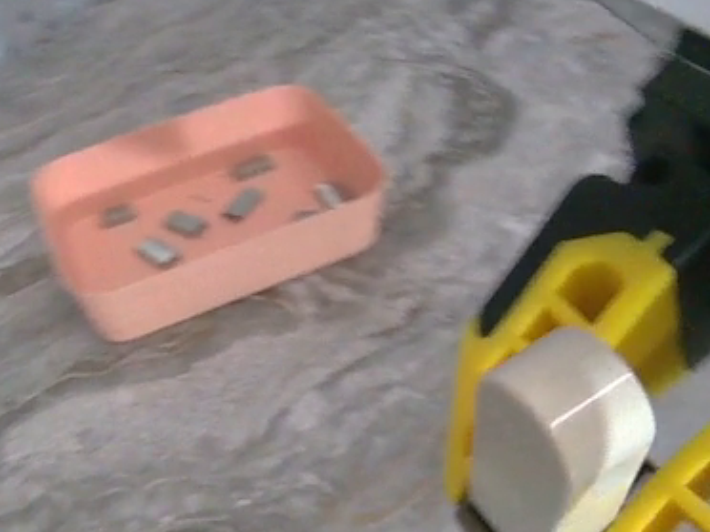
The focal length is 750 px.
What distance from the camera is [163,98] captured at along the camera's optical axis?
56.9 cm

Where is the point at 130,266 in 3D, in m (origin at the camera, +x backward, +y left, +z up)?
(-0.429, 0.131, 0.000)

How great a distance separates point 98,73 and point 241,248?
0.310 metres

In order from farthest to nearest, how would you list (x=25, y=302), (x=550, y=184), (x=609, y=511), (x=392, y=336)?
(x=550, y=184) → (x=25, y=302) → (x=392, y=336) → (x=609, y=511)

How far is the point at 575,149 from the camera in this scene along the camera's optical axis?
49.3 cm

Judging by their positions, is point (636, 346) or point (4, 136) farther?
point (4, 136)

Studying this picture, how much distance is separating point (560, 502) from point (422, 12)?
1.907 ft

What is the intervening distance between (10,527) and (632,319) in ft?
0.935

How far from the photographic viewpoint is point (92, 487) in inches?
12.76

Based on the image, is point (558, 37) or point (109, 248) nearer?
point (109, 248)

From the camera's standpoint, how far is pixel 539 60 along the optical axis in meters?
0.576

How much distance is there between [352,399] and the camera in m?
0.357

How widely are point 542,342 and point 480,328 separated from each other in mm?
35

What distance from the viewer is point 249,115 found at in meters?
0.484

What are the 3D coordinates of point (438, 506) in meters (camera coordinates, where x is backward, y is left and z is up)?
(-0.315, -0.035, -0.102)

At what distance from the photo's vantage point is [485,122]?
52.0 cm

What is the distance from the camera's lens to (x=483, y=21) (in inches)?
24.56

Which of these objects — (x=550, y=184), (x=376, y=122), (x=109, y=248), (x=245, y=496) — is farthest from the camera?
(x=376, y=122)

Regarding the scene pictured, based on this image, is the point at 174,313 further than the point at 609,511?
Yes

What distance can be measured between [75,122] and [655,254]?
0.499 meters

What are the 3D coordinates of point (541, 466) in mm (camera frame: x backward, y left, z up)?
(-115, -28, -31)

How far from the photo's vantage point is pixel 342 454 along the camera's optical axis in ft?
1.098

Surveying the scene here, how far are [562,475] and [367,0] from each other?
0.610m
